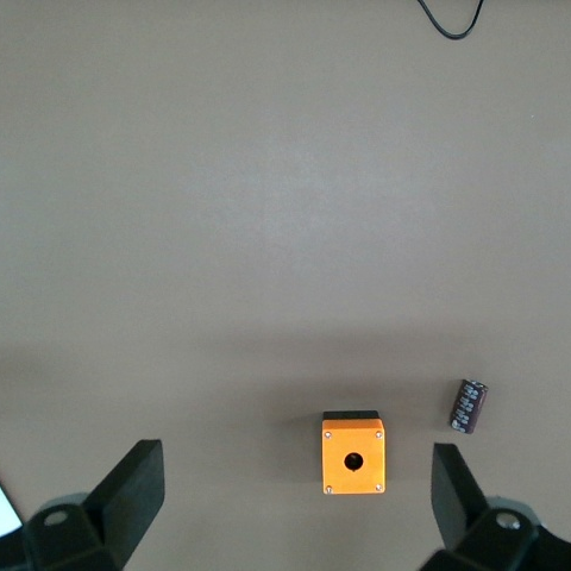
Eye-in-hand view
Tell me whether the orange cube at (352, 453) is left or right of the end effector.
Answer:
Right.
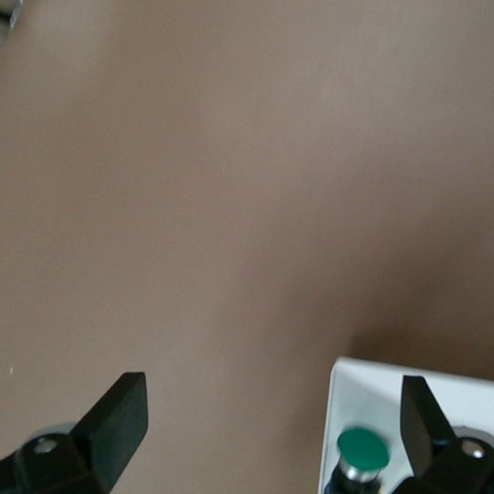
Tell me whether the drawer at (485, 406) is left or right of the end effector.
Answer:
Right.
